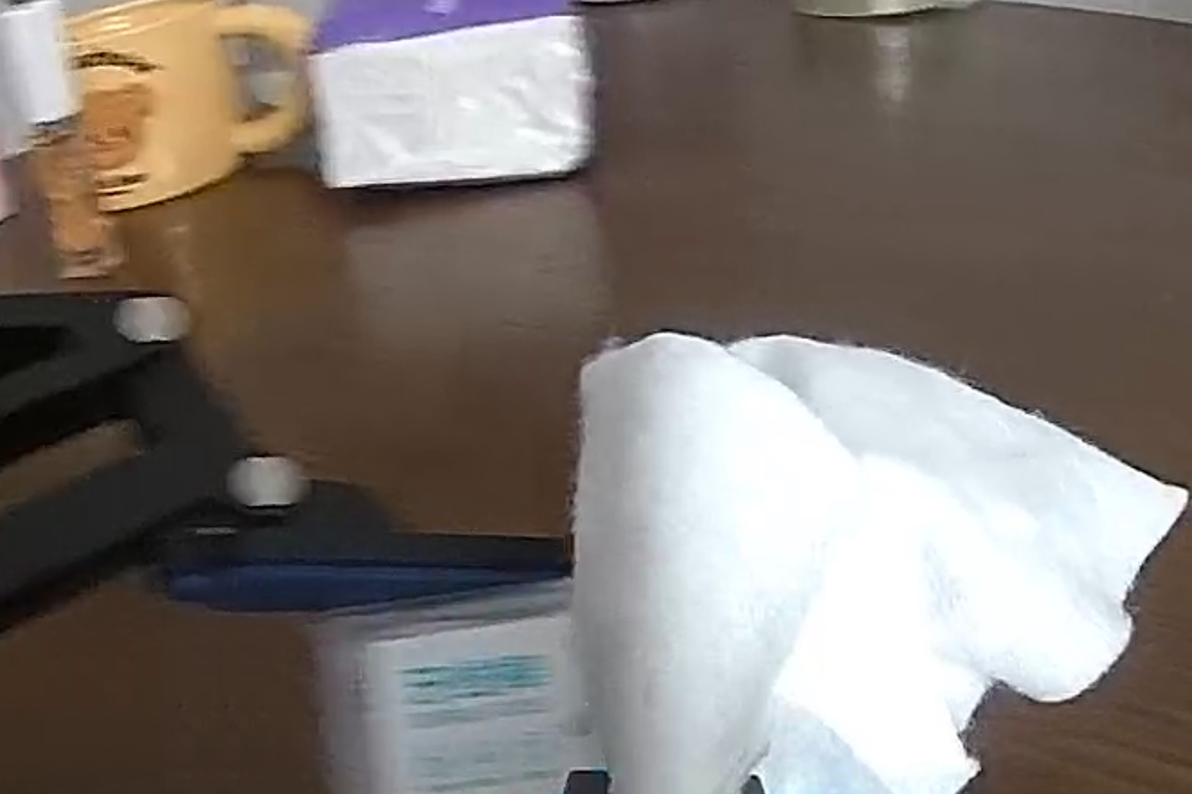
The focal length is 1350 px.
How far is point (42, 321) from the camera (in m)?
0.164
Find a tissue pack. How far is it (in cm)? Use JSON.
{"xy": [474, 89], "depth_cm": 47.2}
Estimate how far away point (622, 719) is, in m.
0.127
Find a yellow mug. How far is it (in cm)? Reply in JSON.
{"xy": [162, 112], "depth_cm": 52.1}
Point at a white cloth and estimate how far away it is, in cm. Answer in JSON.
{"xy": [823, 542], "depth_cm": 14.0}
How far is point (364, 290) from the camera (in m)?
0.428
